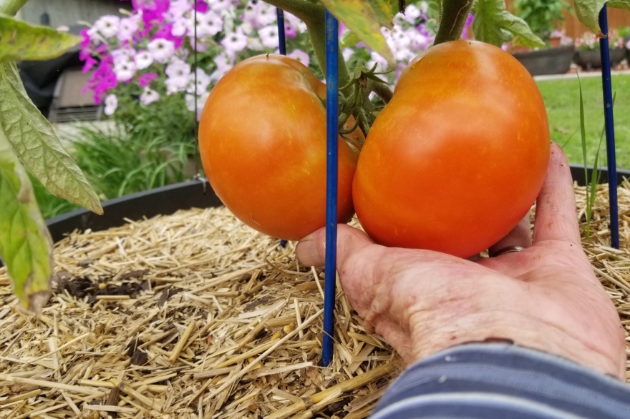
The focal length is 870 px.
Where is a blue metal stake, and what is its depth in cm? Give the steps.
Position in the image: (329, 189)
Edge pixels: (326, 365), (329, 13)
Apparent size = √((329 - 326)² + (365 - 13)²) = 352 px
Physical size ≈ 15.4 cm
Distance from the camera = focal length · physical size / apparent size = 870 · 15.4 / 352 = 38.1 cm
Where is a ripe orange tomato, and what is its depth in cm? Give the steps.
Position in the image: (454, 151)
Edge pixels: (400, 245), (510, 55)
Apparent size = √((510 - 400)² + (245 - 55)²) = 220 px
Physical size ≈ 9.6 cm
Distance from the camera = focal length · physical size / apparent size = 870 · 9.6 / 220 = 38.0 cm
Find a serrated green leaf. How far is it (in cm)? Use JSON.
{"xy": [36, 139], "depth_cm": 42.3}
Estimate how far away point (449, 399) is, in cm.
29.9
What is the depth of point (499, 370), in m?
0.309
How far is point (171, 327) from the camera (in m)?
0.483
